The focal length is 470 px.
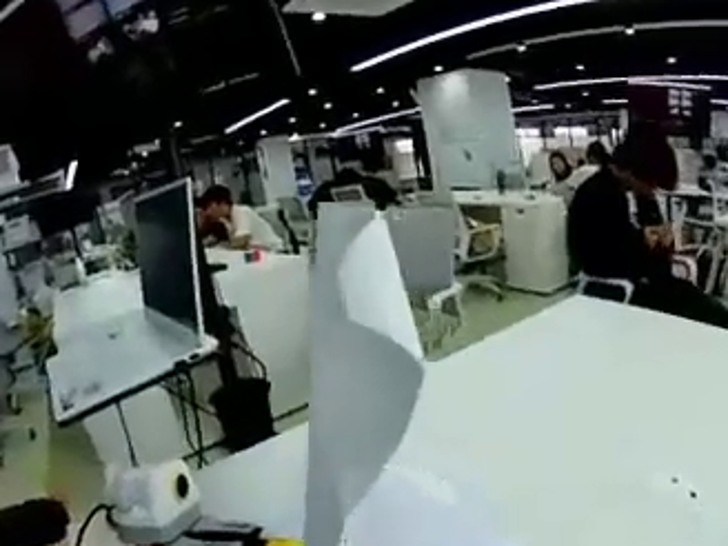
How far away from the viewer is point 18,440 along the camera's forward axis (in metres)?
2.22

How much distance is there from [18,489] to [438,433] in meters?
2.32

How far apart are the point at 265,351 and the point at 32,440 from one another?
1684 millimetres

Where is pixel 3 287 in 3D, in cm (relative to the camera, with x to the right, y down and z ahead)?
(-319.2, -3.7, 329.4)

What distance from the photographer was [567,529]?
1.276ft

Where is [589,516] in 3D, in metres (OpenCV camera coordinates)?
(0.245, 0.237, 0.399)

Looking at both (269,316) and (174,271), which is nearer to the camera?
(174,271)

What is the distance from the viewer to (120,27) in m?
0.59

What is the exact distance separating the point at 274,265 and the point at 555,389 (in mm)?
1628

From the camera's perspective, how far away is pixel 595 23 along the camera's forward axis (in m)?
4.32

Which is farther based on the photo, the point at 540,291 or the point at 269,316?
the point at 540,291

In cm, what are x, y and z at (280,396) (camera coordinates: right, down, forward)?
(-40.0, 59.2, 217.5)

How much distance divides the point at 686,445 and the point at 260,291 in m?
1.85

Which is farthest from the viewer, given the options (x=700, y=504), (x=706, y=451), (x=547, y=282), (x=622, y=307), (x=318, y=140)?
(x=318, y=140)

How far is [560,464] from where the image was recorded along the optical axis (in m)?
0.49

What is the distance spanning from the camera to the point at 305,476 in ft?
1.77

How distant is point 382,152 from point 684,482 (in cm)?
496.1

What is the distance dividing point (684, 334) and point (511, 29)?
5.38m

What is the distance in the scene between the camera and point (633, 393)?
624 millimetres

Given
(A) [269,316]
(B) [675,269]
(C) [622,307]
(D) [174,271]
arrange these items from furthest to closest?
(A) [269,316], (B) [675,269], (C) [622,307], (D) [174,271]

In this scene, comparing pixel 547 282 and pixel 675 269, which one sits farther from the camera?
pixel 547 282

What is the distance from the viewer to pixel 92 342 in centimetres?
79.1

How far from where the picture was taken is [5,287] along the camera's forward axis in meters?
3.31
